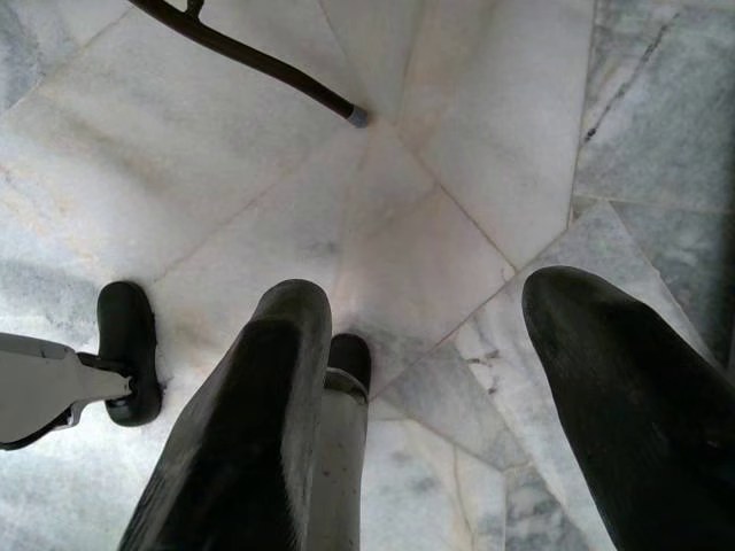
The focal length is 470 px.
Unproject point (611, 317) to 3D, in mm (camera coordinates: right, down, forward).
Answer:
(39, 7, 74)

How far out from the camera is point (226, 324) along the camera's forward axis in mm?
633

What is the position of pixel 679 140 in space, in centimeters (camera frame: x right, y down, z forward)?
(43.7, -18.6, 64.9)

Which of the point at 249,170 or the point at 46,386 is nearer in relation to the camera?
the point at 46,386

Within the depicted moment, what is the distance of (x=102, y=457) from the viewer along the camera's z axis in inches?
24.92

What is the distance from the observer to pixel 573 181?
642 millimetres

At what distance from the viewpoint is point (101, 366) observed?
53.5 cm

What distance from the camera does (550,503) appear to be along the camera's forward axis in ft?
2.071

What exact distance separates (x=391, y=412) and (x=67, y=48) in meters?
0.678

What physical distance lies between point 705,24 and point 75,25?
2.915ft

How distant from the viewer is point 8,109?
0.640 meters

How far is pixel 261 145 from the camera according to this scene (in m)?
0.635

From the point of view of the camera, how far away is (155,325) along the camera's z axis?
63.5cm

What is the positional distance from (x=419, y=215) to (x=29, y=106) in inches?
22.24

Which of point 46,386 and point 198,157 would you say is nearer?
point 46,386

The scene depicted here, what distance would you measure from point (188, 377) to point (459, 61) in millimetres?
576

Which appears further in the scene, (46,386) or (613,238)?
(613,238)

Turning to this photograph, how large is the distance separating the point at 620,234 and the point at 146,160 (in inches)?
26.27

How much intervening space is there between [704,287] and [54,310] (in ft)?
2.973

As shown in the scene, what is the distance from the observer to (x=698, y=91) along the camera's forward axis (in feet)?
2.138

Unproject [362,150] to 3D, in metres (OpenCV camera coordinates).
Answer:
(-0.009, -0.166, 0.635)
